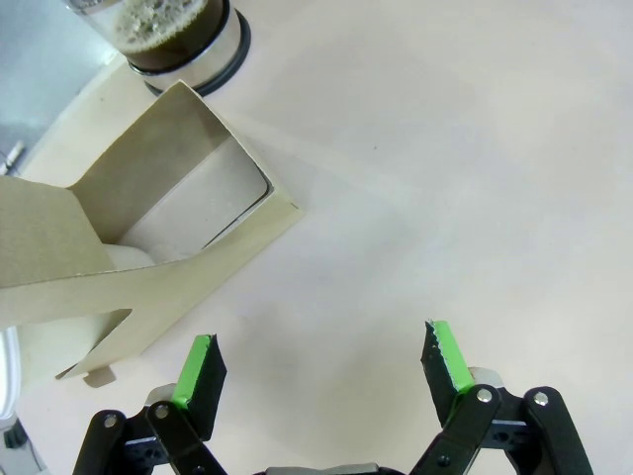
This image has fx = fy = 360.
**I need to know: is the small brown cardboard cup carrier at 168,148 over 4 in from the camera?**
yes

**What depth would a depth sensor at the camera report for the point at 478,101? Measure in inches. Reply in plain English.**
9.2 in from the camera.

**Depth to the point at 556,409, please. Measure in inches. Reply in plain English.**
About 3.0 in from the camera.

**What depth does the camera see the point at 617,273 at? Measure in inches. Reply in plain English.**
About 8.1 in from the camera.

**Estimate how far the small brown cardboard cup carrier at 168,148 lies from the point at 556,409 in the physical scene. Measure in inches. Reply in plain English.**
Just about 9.3 in.

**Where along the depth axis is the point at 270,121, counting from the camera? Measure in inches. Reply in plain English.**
It's about 10.0 in away.

